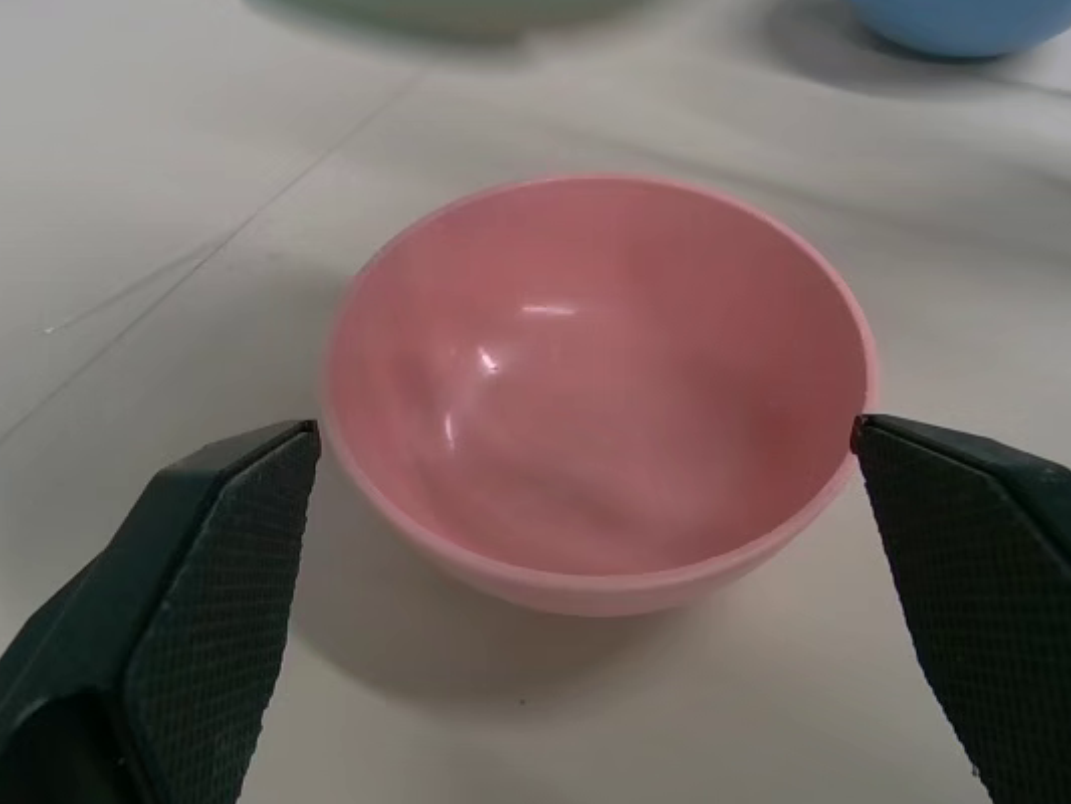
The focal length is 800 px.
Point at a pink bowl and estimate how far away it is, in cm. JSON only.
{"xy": [597, 382], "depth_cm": 24.1}
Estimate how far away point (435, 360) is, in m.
0.232
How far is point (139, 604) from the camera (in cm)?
6.1
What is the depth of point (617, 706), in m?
0.184
